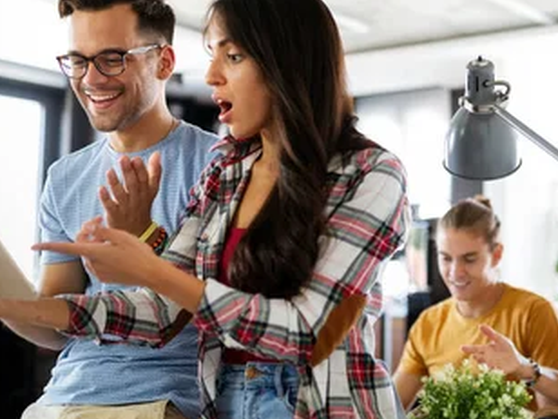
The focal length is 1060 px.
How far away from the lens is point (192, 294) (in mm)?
1384

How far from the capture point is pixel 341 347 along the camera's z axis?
1.46 metres

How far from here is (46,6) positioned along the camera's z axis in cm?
631

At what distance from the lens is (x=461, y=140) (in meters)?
2.01

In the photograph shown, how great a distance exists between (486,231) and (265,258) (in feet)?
6.97

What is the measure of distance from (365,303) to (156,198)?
57 cm

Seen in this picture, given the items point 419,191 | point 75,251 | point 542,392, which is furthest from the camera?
point 419,191

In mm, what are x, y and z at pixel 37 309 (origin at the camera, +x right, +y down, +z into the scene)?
(-333, 138, 1513)

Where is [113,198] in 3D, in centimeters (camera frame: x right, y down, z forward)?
(-26, -2, 171)

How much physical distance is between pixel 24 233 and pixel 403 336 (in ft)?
9.51

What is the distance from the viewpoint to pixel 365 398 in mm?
1447

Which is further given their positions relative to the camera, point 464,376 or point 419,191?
point 419,191

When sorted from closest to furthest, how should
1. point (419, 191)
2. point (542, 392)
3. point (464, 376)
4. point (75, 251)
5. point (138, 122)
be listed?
1. point (75, 251)
2. point (464, 376)
3. point (138, 122)
4. point (542, 392)
5. point (419, 191)

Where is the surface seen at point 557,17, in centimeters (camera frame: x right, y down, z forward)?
(181, -126, 679)

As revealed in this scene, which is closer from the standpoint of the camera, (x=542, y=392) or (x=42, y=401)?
(x=42, y=401)

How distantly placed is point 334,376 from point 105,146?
79cm

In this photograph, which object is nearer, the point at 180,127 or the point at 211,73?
the point at 211,73

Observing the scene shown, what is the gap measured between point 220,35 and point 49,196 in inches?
25.9

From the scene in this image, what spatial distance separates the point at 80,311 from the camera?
155 cm

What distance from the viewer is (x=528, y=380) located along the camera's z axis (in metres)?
2.45

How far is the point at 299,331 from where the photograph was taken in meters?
1.37

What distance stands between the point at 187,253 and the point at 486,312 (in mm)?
1966

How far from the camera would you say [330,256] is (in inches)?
55.8
